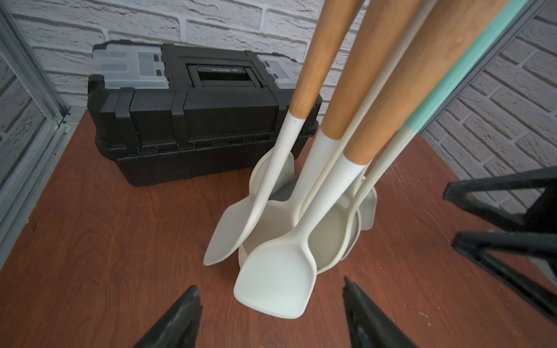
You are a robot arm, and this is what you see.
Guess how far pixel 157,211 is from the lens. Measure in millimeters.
about 369 mm

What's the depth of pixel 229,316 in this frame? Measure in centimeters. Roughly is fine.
about 30 cm

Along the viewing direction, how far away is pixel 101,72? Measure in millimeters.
about 285 mm

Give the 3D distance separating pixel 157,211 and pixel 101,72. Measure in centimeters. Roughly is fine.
about 22 cm

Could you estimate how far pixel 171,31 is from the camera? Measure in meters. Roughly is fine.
about 0.43 m

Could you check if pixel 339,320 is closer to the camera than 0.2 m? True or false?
false

